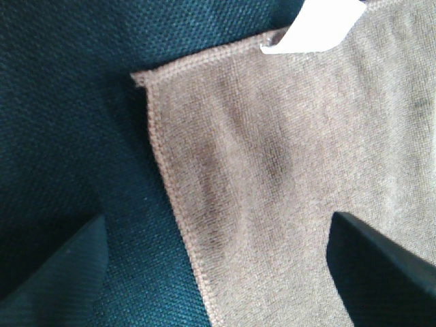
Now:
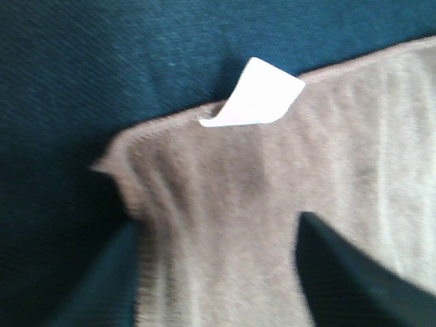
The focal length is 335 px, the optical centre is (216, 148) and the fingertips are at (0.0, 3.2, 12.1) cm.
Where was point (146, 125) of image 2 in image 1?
[210, 51]
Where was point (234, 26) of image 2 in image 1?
out of view
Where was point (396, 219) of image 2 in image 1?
out of view
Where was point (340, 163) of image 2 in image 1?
[395, 95]
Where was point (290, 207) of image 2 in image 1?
[343, 137]
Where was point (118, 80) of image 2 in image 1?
[183, 9]
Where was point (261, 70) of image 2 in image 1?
out of view
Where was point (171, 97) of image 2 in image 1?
[232, 26]
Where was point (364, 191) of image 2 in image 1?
[418, 123]
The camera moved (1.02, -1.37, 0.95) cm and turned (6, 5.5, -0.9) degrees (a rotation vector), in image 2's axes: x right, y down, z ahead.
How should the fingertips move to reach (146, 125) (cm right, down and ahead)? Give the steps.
In image 1: (210, 51)
Lens distortion: small
Corrected for the turn = (210, 51) rotated by (-6, -5.5, 0.9) degrees = (179, 87)
Shift in y = 87 - 125 = -38 px
Pixels from centre = 87 - 148 = -61 px
Depth = (focal length × move down - pixels from centre × move ahead) / shift = (335 × (-1.37) - (-61) × 0.95) / (-38) = (-458.95 - (-57.95)) / (-38) = -401 / (-38) = 10.6 cm
Right of the camera = (x - centre x) × depth / focal length = (146 - 216) × 10.6 / 335 = -2.2 cm
Down from the camera = (y - centre y) × depth / focal length = (125 - 148) × 10.6 / 335 = -0.7 cm
From the fingertips = (right, down, depth) - fingertips = (-2.2, -0.7, 10.6) - (0.0, 3.2, 12.1) = (-2.2, -3.9, -1.5) cm
If I closed now, would that point be between the fingertips? no
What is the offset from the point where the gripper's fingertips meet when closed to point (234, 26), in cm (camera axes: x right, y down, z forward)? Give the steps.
In image 1: out of view, so can't triangulate
Depth by eye ≈ 12.8 cm
Right of the camera = (x - centre x) × depth / focal length = (234 - 216) × 12.8 / 335 = 0.7 cm
Down from the camera = (y - centre y) × depth / focal length = (26 - 148) × 12.8 / 335 = -4.7 cm
From the fingertips = (right, down, depth) - fingertips = (0.7, -4.7, 12.8) - (0.0, 3.2, 12.1) = (0.7, -7.9, 0.7) cm
If I closed now, would that point be between the fingertips? no
